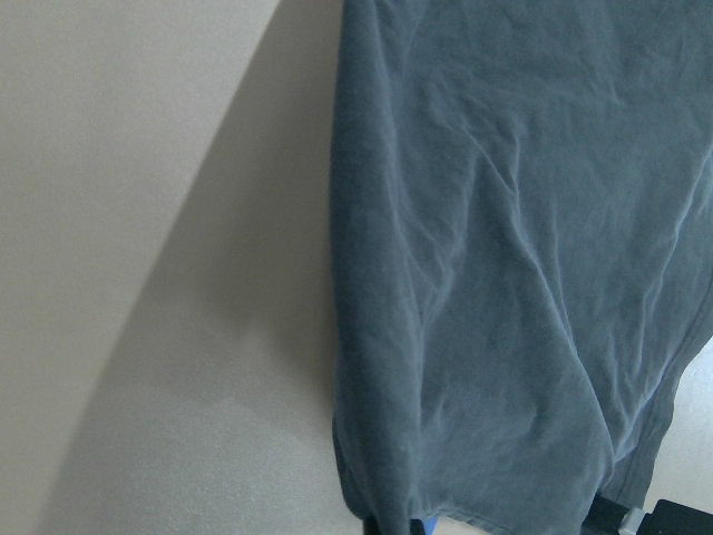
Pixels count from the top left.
the spot at pixel (409,202) distance from the spot at pixel (414,29) (mm): 75
far object the spot at pixel (683,378) vs the spot at pixel (193,75): spot at pixel (683,378)
lens-to-spot at pixel (409,202) distance (mm): 225
distant one of the spot at pixel (565,41), the spot at pixel (179,441): spot at pixel (565,41)
depth reading for the spot at pixel (588,375) (mm): 319
